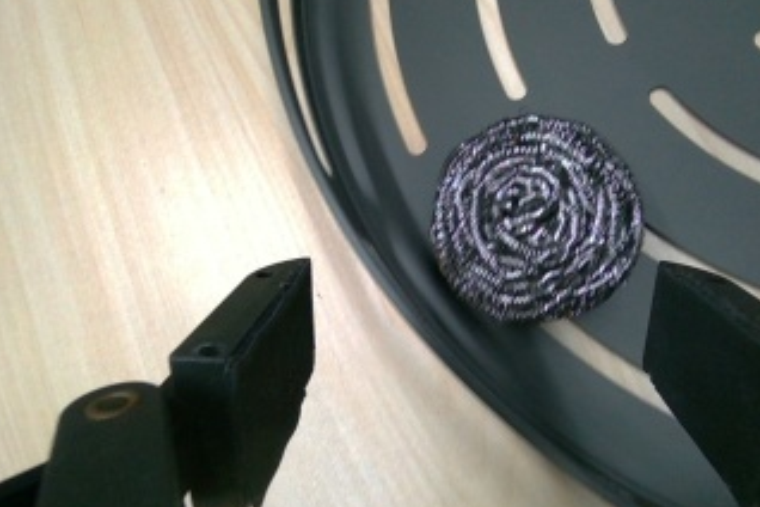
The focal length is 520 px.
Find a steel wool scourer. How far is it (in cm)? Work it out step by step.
Pixel: (538, 218)
Edge pixels: (430, 230), (641, 203)
Apparent span = √((641 - 430)² + (230 - 203)²) = 213 px
Physical span ≈ 5.7 cm
Depth = focal length · physical span / apparent span = 520 · 5.7 / 213 = 13.9 cm
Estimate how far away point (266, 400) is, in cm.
7.7
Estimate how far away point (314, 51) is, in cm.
19.3
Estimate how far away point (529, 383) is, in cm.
16.5
